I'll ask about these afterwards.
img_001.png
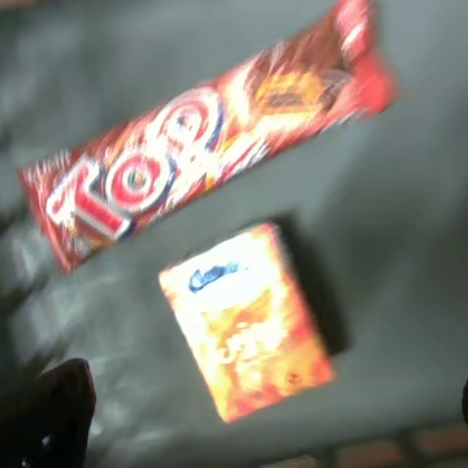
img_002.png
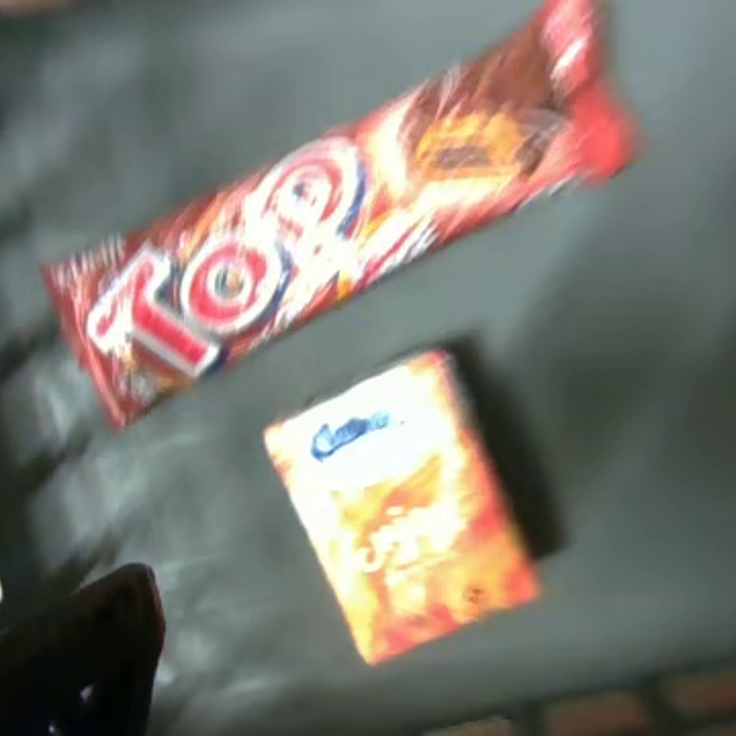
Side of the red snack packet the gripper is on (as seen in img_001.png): right
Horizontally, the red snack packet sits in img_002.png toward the left.
